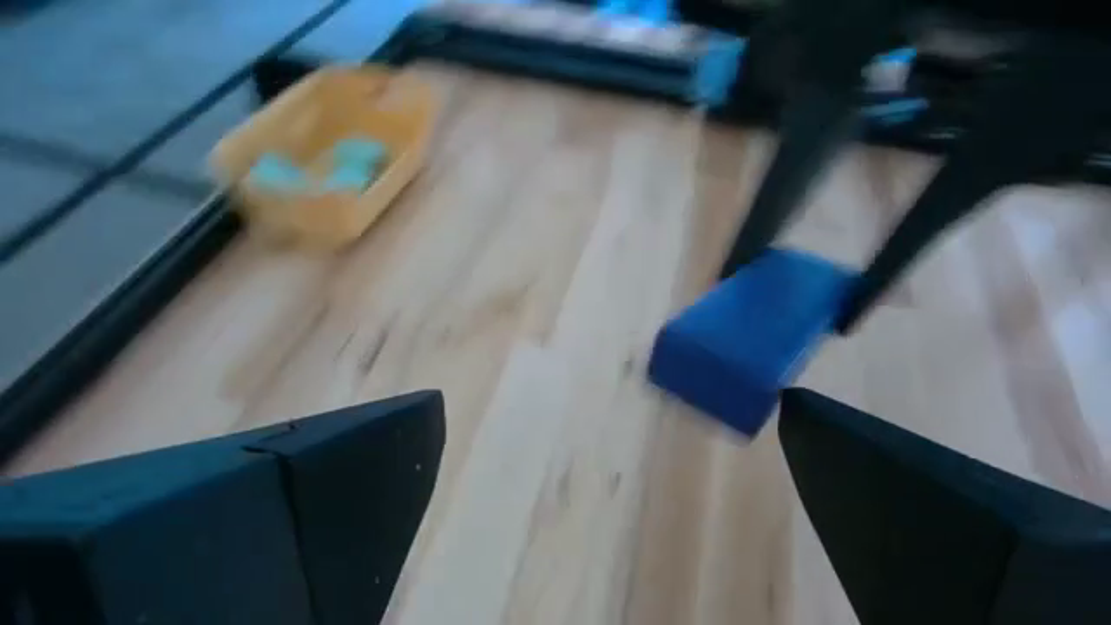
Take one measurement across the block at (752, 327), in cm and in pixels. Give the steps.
True span ~ 2.6 cm
Edges: (705, 296), (805, 362)
Span in the image = sqrt((805 - 705)**2 + (362 - 296)**2) = 120 px
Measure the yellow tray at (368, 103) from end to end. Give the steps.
True span ~ 17.0 cm
Edges: (247, 220), (424, 86)
Span in the image = sqrt((424 - 247)**2 + (220 - 86)**2) = 222 px
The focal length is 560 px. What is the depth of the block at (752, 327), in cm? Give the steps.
Depth = focal length * true span / span in the image = 560 * 2.6 / 120 = 12.1 cm
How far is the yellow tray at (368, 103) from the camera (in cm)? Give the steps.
Depth = focal length * true span / span in the image = 560 * 17.0 / 222 = 42.9 cm
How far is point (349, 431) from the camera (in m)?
0.078
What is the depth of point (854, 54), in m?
0.138
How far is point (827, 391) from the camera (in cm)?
34.8
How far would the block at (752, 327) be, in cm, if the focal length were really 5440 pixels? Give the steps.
Depth = focal length * true span / span in the image = 5440 * 2.6 / 120 = 117.9 cm
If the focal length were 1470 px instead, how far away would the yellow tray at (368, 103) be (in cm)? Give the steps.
Depth = focal length * true span / span in the image = 1470 * 17.0 / 222 = 112.6 cm
